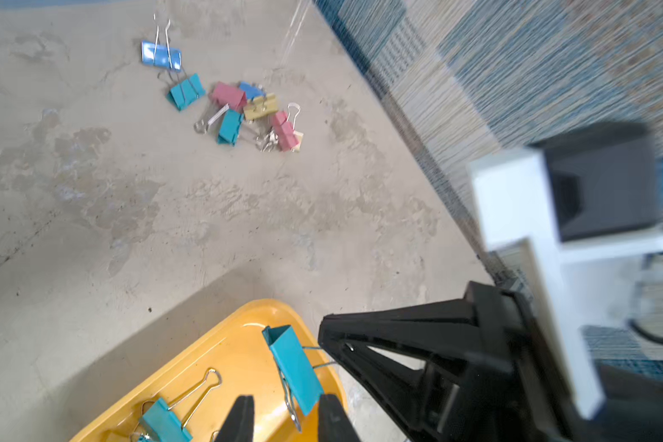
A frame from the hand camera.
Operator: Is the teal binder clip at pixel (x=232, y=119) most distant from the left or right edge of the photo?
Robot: right
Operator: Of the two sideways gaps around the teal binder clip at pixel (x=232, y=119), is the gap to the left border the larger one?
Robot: no
